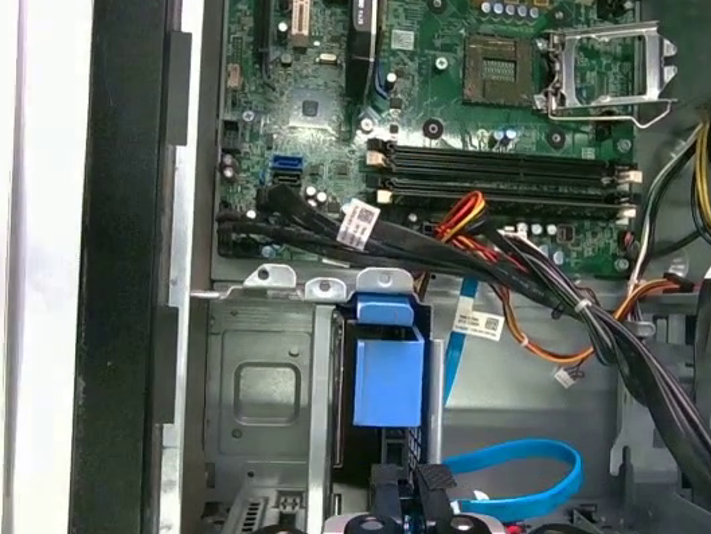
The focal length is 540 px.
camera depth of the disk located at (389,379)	16.2 cm
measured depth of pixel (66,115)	31.4 cm
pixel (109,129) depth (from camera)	14.3 cm
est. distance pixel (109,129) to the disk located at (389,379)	10.5 cm
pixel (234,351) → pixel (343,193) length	11.1 cm
